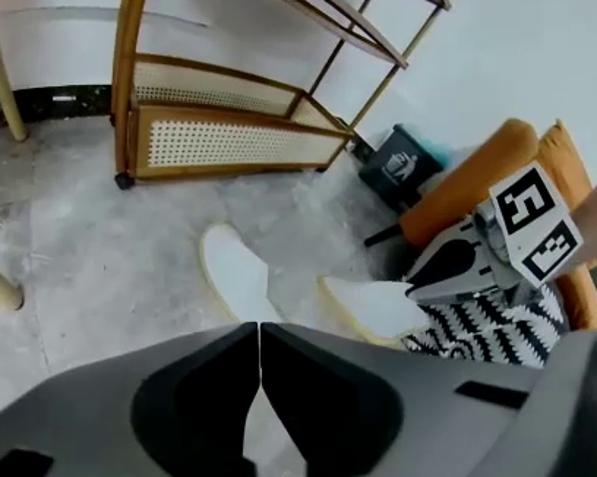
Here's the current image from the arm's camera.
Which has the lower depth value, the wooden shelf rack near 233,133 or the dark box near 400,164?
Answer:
the wooden shelf rack
